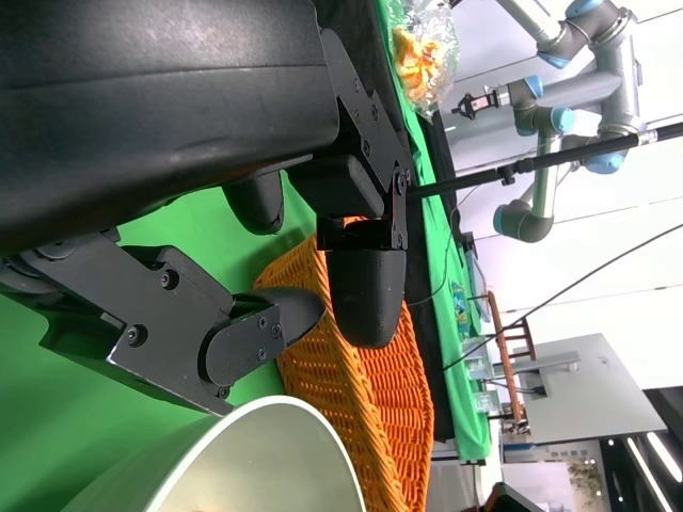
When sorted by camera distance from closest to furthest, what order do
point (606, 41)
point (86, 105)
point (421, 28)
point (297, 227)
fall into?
1. point (86, 105)
2. point (297, 227)
3. point (421, 28)
4. point (606, 41)

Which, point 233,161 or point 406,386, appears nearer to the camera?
point 233,161

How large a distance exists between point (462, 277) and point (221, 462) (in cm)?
104.6

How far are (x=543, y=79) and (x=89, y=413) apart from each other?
1.77 meters

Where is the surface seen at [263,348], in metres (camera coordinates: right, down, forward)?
(-0.027, 0.029, 0.131)

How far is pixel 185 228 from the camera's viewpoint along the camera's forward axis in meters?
0.29

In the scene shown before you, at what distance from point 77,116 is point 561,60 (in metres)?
1.65

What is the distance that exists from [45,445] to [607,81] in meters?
1.72

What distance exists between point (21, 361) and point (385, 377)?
38.0 cm

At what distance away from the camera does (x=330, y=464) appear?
23.9cm

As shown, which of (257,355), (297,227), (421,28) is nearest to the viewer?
(257,355)

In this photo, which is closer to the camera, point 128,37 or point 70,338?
point 128,37

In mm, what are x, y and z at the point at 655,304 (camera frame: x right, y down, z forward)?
(1351, 211, 1816)

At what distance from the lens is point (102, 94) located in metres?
0.06

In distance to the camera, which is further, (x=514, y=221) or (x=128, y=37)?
(x=514, y=221)

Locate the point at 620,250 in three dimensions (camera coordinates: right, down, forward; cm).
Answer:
(120.7, -2.9, 183.7)

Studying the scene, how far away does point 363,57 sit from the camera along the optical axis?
760mm

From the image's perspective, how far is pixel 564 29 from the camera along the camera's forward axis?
4.369 ft

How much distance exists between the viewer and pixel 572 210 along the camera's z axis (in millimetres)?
1810

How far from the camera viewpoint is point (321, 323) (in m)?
0.32

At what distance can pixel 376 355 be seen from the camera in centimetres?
48.9

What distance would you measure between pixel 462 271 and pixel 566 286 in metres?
0.94

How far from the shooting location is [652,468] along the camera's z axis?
468.5 cm
